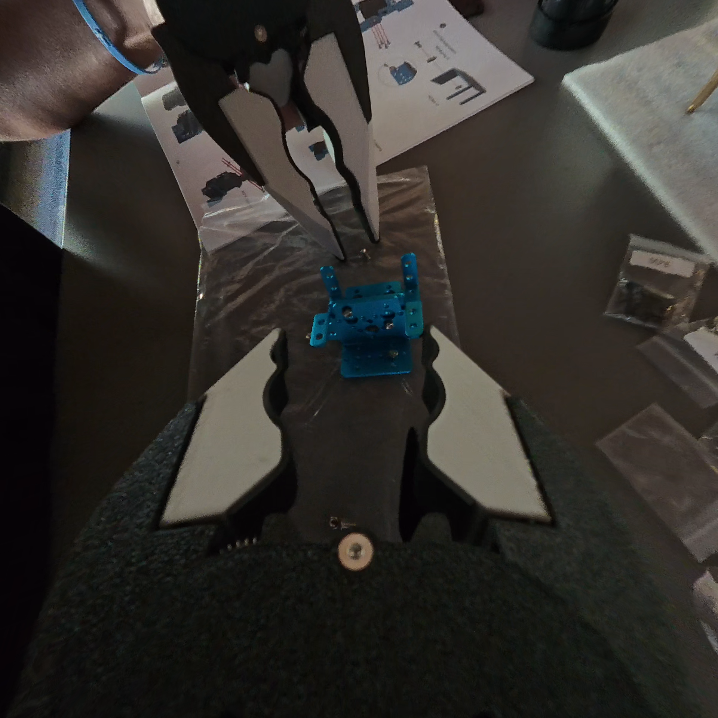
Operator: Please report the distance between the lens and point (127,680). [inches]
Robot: 1.5 in
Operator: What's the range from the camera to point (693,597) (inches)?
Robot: 5.2 in
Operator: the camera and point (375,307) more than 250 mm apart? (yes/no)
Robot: no
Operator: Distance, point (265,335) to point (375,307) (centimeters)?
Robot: 8.5 cm
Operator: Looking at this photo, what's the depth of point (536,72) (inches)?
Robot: 9.3 in
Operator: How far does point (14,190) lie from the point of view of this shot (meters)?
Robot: 1.514 m
